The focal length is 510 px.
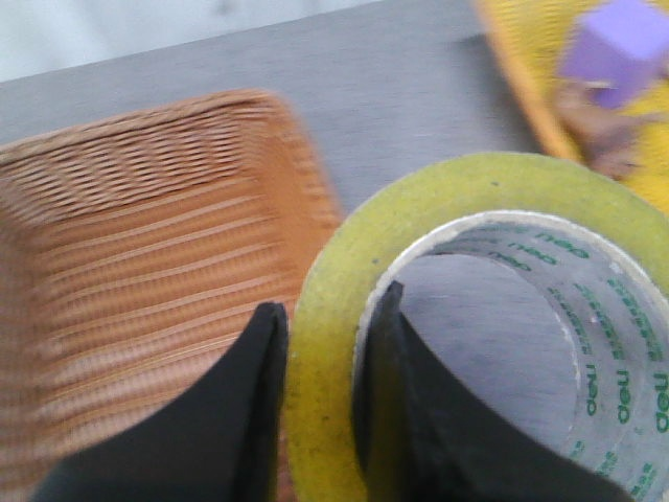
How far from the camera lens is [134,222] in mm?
393

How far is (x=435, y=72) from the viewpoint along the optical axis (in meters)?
0.502

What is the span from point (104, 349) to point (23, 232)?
10.9 centimetres

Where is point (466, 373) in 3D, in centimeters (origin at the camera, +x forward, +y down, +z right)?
(33.3, 9.5, 8.5)

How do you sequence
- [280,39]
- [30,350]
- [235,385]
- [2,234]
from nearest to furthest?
1. [235,385]
2. [30,350]
3. [2,234]
4. [280,39]

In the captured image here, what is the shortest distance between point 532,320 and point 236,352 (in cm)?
30.6

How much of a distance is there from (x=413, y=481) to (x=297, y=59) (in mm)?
497

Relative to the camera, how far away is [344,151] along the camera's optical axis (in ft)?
1.467

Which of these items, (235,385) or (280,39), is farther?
(280,39)

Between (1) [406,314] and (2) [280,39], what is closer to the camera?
(1) [406,314]

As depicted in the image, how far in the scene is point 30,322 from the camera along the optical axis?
336 millimetres

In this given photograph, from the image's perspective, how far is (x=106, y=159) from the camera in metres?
0.375

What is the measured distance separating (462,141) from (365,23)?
19.1cm

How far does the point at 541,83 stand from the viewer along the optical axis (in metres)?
0.461

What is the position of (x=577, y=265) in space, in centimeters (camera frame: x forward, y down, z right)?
(13.0, 0.9, 6.1)

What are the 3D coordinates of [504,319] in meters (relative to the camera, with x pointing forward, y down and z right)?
(0.355, 0.063, 0.116)

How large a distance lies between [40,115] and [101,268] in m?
0.198

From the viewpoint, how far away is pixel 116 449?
0.203 ft

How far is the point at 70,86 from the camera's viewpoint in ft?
1.639

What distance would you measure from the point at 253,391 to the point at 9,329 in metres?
0.308

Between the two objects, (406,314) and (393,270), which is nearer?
(393,270)

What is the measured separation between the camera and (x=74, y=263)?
37.3 centimetres

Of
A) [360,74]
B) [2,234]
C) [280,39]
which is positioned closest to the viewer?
[2,234]
